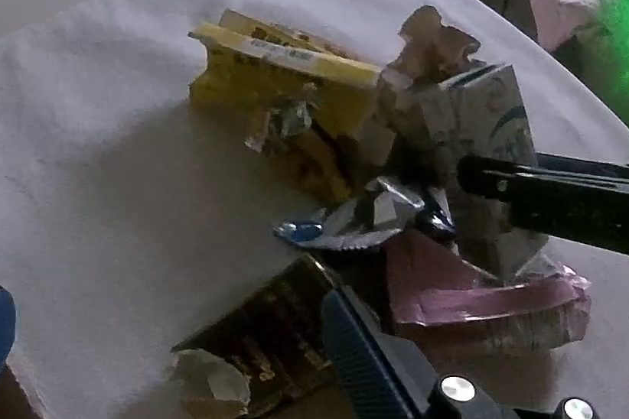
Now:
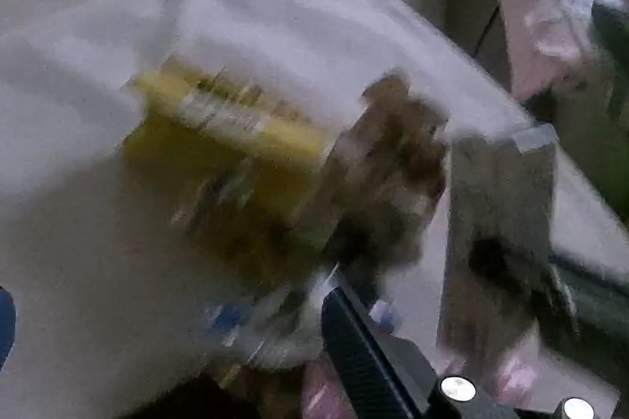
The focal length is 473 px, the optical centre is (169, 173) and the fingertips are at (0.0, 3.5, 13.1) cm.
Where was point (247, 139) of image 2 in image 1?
[306, 65]
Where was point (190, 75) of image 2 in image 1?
[245, 25]
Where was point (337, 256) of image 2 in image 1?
[397, 171]
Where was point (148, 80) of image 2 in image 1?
[208, 29]
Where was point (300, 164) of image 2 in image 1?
[355, 82]
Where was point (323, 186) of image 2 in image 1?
[375, 113]
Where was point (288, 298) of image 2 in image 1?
[358, 206]
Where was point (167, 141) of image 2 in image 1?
[232, 80]
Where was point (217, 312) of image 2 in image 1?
[294, 227]
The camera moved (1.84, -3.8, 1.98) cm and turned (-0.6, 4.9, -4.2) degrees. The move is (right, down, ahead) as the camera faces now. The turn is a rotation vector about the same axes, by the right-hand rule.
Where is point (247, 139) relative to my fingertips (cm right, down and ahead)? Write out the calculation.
Match in image 1: (306, 65)
Lens distortion: small
Without the rotation = (306, 65) rotated by (0.6, -4.9, 4.2) degrees = (271, 71)
Shift in y = 71 - 139 = -68 px
Pixels from centre = 71 - 173 = -102 px
Depth = (focal length * move down - pixels from centre * move ahead) / shift = (473 * (-3.8) - (-102) * 1.98) / (-68) = (-1797.4 - (-201.96)) / (-68) = -1595.44 / (-68) = 23.5 cm
Right of the camera = (x - centre x) * depth / focal length = (247 - 169) * 23.5 / 473 = 3.9 cm
Down from the camera = (y - centre y) * depth / focal length = (139 - 173) * 23.5 / 473 = -1.7 cm
Offset = (right, down, depth) - fingertips = (3.9, -1.7, 23.5) - (0.0, 3.5, 13.1) = (3.9, -5.2, 10.4) cm
Between the fingers? no
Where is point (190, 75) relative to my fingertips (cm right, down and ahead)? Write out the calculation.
Match in image 1: (245, 25)
Lens distortion: too large to triangulate
Estimated depth ~ 27.3 cm
Right of the camera = (x - centre x) * depth / focal length = (190 - 169) * 27.3 / 473 = 1.2 cm
Down from the camera = (y - centre y) * depth / focal length = (75 - 173) * 27.3 / 473 = -5.7 cm
Offset = (right, down, depth) - fingertips = (1.2, -5.7, 27.3) - (0.0, 3.5, 13.1) = (1.2, -9.2, 14.2) cm
Between the fingers? no
